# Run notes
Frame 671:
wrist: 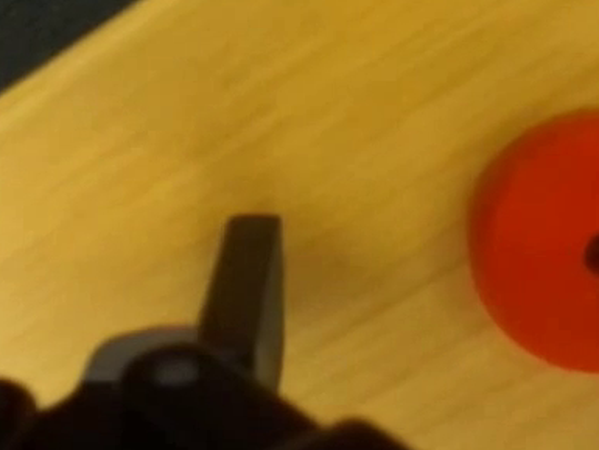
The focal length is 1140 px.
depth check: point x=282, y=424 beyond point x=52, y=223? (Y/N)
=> N
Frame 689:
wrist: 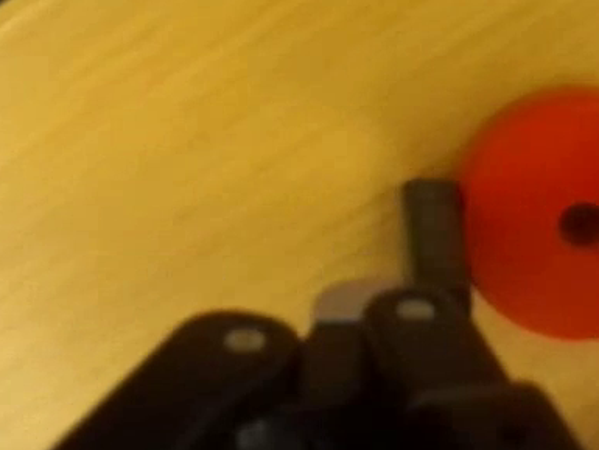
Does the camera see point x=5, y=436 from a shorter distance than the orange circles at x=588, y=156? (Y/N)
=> N
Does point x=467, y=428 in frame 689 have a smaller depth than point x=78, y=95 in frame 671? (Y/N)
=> Y
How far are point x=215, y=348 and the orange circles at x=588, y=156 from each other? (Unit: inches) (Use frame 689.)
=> 2.5 inches
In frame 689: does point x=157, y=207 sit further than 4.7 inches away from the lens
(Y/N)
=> Y
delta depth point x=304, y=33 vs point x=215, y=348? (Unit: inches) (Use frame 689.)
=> 1.9 inches
